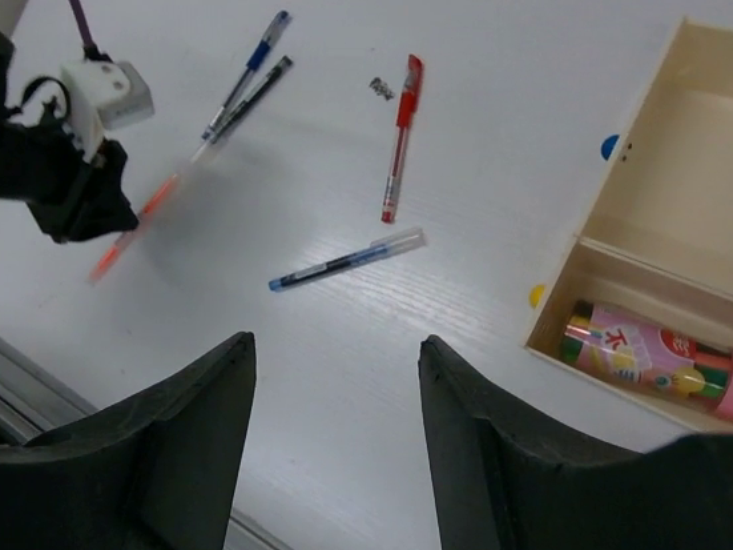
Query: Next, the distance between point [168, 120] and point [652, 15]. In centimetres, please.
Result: 45.3 cm
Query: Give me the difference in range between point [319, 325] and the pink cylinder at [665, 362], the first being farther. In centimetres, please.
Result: 13.2 cm
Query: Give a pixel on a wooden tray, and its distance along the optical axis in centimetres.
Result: [644, 264], 30.0 cm
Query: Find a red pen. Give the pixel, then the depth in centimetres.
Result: [399, 136], 44.6 cm
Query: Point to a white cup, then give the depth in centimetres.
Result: Can't see any white cup
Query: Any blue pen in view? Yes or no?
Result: Yes
